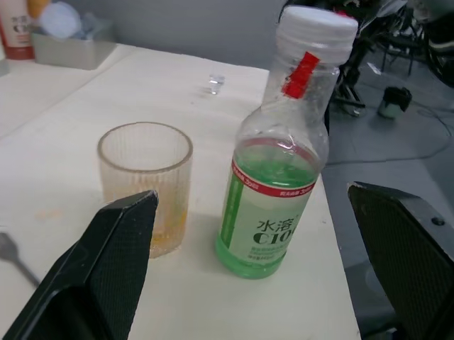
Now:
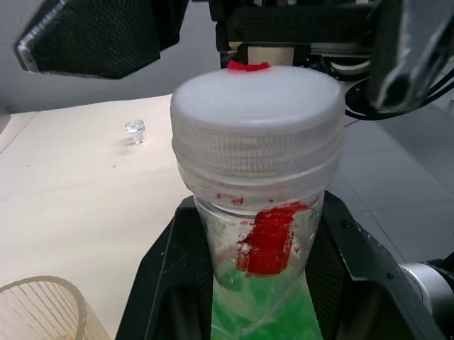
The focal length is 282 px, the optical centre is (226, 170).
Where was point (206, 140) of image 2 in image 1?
[323, 33]
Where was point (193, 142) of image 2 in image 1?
[317, 33]
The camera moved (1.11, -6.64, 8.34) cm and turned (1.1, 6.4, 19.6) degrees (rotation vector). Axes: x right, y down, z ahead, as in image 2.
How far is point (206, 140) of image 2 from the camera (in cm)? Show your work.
Match in image 1: (323, 33)
Lens distortion: small
Corrected for the turn = (323, 33) rotated by (-1.1, -6.4, -19.6) degrees = (240, 24)
Parallax in y = 24 - 140 = -116 px
Pixels from centre = 24 - 170 = -146 px
Depth = (focal length * move down - pixels from centre * move ahead) / parallax = (282 * (-6.64) - (-146) * 8.34) / (-116) = (-1872.48 - (-1217.64)) / (-116) = -654.84 / (-116) = 5.6 cm
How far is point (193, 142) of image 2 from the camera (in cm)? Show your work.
Match in image 1: (317, 33)
Lens distortion: small
Corrected for the turn = (317, 33) rotated by (-1.1, -6.4, -19.6) degrees = (235, 26)
Parallax in y = 26 - 142 = -116 px
Pixels from centre = 26 - 170 = -144 px
Depth = (focal length * move down - pixels from centre * move ahead) / parallax = (282 * (-6.64) - (-144) * 8.34) / (-116) = (-1872.48 - (-1200.96)) / (-116) = -671.52 / (-116) = 5.8 cm
